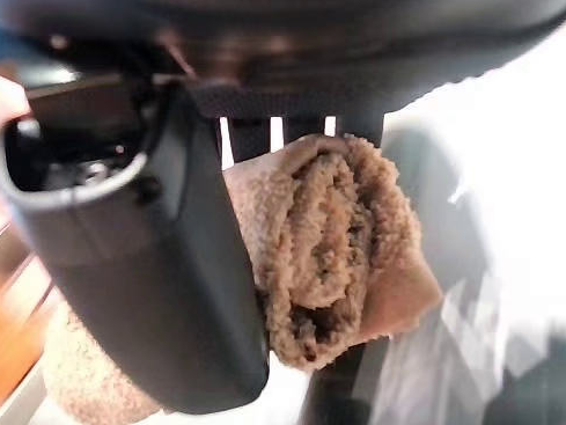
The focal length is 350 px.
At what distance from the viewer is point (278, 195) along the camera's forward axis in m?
0.08

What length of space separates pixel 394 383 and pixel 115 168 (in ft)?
0.41

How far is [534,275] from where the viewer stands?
13.2cm

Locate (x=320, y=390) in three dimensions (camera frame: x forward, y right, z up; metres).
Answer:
(0.147, 0.015, -0.074)

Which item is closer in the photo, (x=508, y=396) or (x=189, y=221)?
(x=189, y=221)

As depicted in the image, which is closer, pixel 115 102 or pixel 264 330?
pixel 115 102

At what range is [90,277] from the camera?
6.3cm

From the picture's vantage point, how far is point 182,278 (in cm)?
6.9

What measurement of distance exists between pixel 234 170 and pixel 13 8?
5.2 cm

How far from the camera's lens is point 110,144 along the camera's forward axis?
0.06m

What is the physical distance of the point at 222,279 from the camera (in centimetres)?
7.6

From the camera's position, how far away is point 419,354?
13.4cm

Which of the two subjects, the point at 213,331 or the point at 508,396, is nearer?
the point at 213,331

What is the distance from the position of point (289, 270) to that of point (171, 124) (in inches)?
1.64

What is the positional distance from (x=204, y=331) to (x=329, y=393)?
0.299 feet

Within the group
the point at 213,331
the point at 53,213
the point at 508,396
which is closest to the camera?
the point at 53,213

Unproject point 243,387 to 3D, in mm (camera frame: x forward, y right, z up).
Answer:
(84, -10, -42)

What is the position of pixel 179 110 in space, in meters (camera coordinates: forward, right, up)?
(0.060, -0.018, 0.018)

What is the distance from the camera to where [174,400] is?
84 millimetres

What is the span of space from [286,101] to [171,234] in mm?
33

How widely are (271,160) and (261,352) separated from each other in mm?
46

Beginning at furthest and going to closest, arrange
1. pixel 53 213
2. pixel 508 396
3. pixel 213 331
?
1. pixel 508 396
2. pixel 213 331
3. pixel 53 213

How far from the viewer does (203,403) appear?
0.280ft
